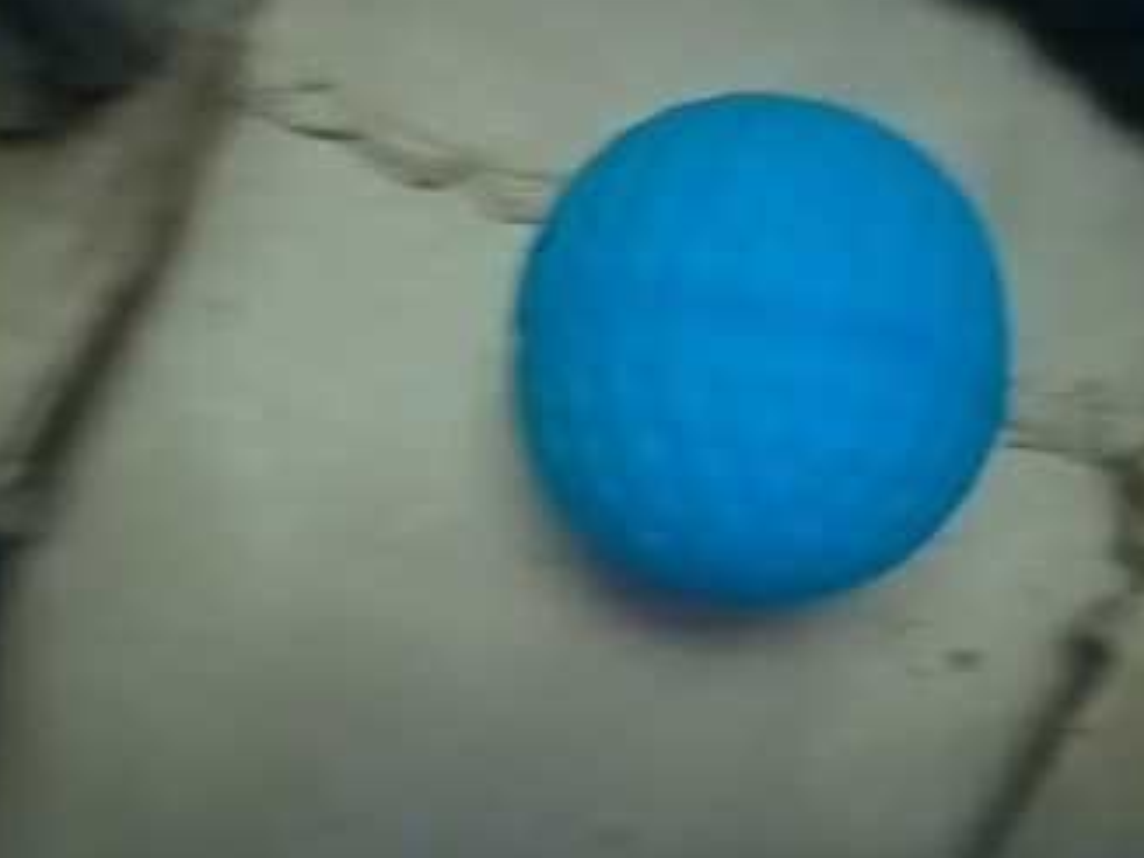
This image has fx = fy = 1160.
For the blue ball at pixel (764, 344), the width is 4 centimetres.
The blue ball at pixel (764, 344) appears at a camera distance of 9 centimetres.
